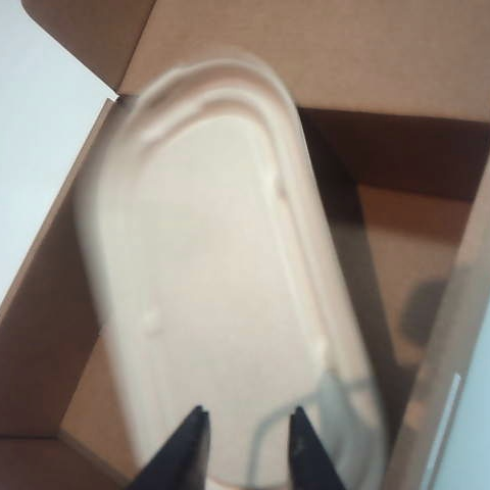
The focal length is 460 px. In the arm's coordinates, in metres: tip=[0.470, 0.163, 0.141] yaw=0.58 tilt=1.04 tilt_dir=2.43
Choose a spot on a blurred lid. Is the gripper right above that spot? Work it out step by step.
Blurred lid: pixel (216, 285)
Going straight down, the gripper lands at: (361, 439)
Offset right in the picture ≈ -0.060 m
Offset up in the picture ≈ 0.061 m
Picture right, in the arm's axes = (cos(yaw), sin(yaw)) = (cos(0.58), sin(0.58)) = (0.836, 0.548)
Picture up, in the arm's axes = (-sin(yaw), cos(yaw)) = (-0.548, 0.836)
Move = offset right × picture right + offset up × picture up = -0.060 × (0.836, 0.548) + 0.061 × (-0.548, 0.836) = (-0.084, 0.018) m
Goal = tip + move = (0.470, 0.163) + (-0.084, 0.018) = (0.386, 0.181) m
Length of the move = √((-0.084)² + 0.018²) = 0.086 m
Lined up (within 0.02 m)? 0.086 ≥ 0.02, so no
